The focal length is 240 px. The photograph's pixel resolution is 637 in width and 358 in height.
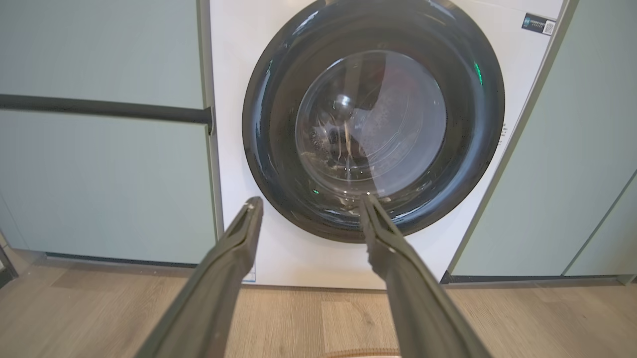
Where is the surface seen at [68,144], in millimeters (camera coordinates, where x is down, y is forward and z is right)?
(-57, 477, -510)

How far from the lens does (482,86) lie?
1.420 feet

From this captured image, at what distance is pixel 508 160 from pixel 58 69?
0.93 meters

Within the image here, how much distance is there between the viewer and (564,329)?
0.67 meters

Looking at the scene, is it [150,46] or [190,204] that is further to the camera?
[190,204]

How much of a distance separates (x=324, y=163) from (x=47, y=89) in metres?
0.55

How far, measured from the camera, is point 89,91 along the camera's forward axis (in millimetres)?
432

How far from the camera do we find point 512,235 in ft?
2.17

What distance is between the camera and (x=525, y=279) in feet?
2.49

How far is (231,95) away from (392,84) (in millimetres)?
303

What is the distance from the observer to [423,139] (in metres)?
0.51

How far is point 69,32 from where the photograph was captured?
38.6 centimetres

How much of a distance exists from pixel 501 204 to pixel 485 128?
265 millimetres

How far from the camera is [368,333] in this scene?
2.011 ft

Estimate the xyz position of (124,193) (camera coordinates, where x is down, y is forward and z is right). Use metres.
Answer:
(0.048, 0.536, -0.434)

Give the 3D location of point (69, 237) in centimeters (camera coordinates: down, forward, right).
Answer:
(16.6, 59.1, -63.2)

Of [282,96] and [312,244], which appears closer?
[282,96]

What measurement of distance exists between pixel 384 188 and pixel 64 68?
25.91 inches

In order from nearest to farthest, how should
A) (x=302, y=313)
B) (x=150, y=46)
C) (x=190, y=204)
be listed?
(x=150, y=46) → (x=190, y=204) → (x=302, y=313)

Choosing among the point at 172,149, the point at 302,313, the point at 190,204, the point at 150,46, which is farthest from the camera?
the point at 302,313

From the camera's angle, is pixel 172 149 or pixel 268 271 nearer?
pixel 172 149

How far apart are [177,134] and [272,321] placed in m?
0.51

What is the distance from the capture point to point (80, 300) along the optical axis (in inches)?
23.85
